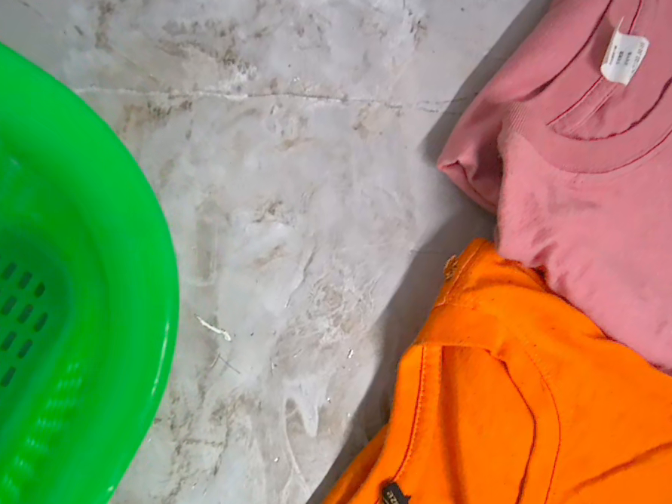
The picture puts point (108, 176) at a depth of 13.4 centimeters.
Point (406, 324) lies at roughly 25.8 centimeters from the camera.
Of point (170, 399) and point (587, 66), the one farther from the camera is point (587, 66).
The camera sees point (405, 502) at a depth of 22.9 centimeters.
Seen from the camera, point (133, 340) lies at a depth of 13.3 centimeters.
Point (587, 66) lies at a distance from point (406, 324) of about 16.5 centimeters.
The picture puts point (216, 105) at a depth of 23.6 centimeters.
